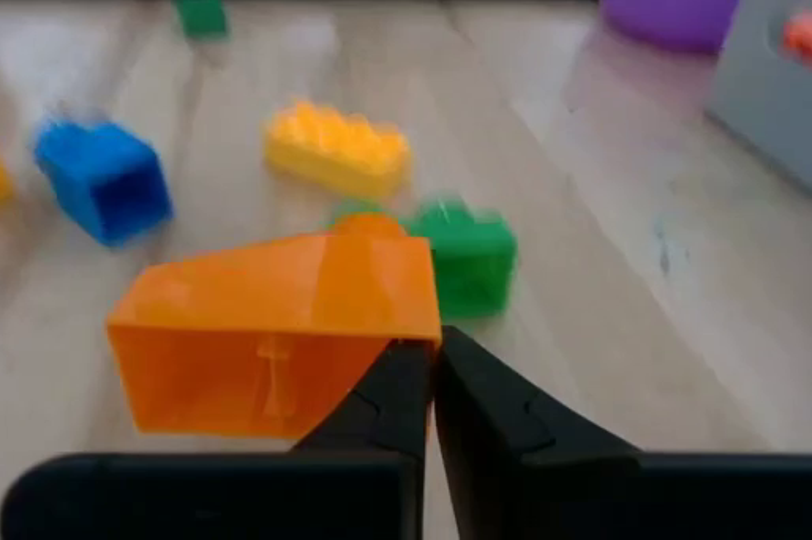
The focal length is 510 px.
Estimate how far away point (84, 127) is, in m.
0.21
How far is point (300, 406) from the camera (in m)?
0.10
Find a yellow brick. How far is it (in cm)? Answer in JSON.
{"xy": [349, 153], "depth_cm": 22.4}
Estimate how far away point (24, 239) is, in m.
0.20
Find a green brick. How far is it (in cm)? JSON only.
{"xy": [199, 3], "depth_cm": 36.2}
